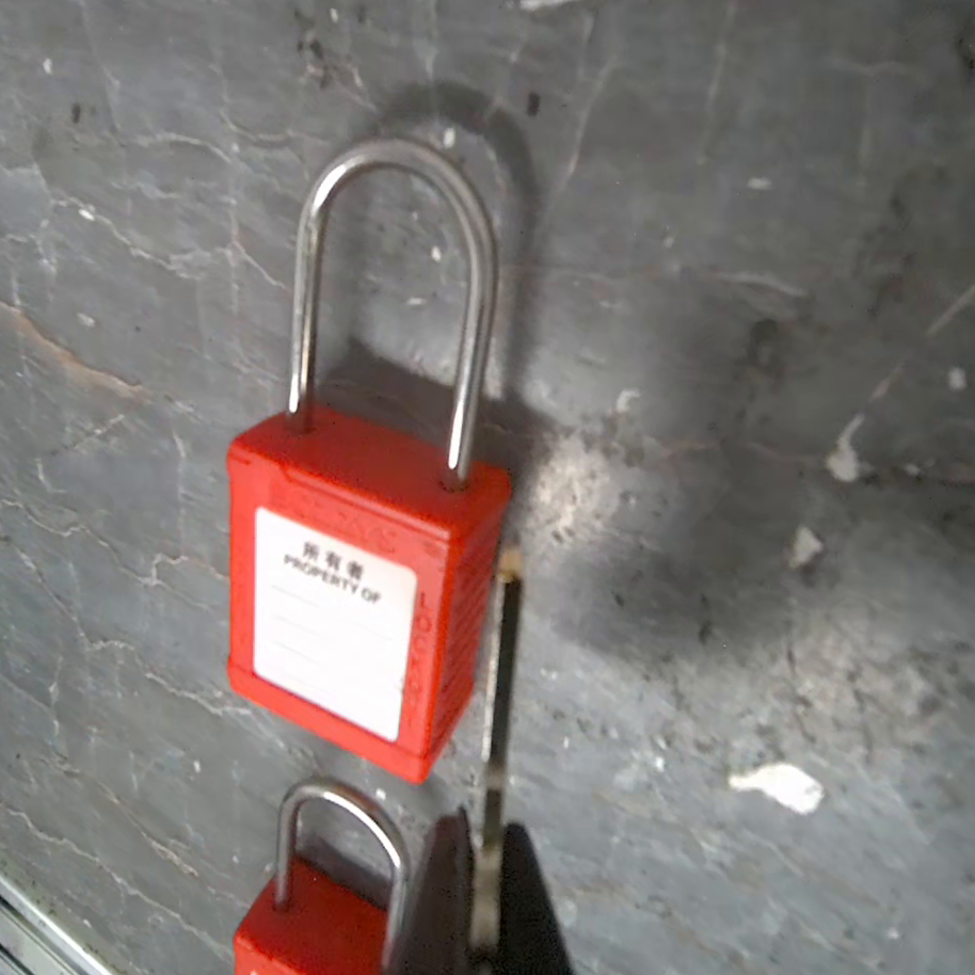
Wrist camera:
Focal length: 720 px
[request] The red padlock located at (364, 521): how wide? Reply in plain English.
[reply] Around 3.9cm, I'd say.
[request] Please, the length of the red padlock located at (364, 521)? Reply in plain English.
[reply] Probably 8.5cm.
